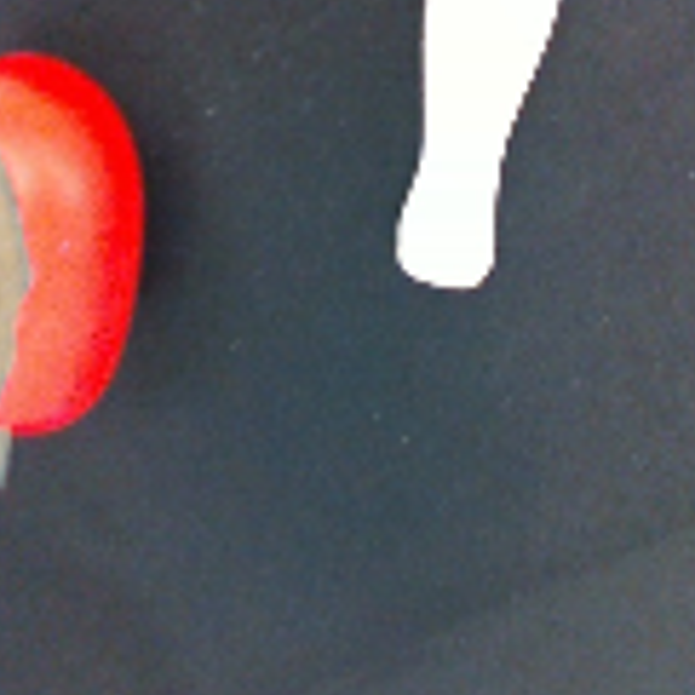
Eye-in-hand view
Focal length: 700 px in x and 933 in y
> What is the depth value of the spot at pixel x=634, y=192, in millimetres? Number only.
182
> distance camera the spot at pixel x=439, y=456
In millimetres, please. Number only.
207
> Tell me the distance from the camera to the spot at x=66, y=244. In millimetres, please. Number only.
160
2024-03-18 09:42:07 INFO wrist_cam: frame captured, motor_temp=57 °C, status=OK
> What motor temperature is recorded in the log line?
The recorded motor temperature is 57 °C.
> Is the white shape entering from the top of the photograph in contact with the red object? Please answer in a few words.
No, they are apart.
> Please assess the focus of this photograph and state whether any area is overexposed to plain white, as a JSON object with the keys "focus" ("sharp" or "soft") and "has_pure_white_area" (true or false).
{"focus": "soft", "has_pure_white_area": true}
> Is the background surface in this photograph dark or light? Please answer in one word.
Dark
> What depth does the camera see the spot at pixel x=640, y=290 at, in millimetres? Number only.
189
